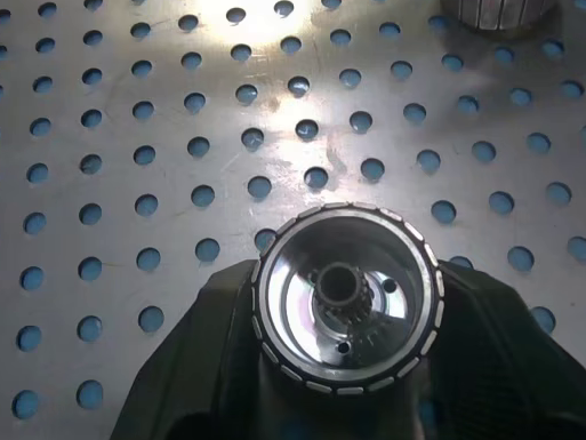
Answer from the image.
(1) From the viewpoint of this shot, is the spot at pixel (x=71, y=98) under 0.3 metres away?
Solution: Yes
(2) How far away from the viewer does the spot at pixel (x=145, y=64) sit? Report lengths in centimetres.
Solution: Approximately 14.0 centimetres.
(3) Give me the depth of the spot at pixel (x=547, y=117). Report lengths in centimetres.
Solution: About 12.4 centimetres from the camera.
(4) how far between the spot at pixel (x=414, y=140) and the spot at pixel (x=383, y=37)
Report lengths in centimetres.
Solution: They're about 3.8 centimetres apart.
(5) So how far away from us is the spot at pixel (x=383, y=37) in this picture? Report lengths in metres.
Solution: The camera is 0.139 metres from the spot at pixel (x=383, y=37).
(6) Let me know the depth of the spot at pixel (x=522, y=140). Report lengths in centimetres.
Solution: About 12.2 centimetres from the camera.
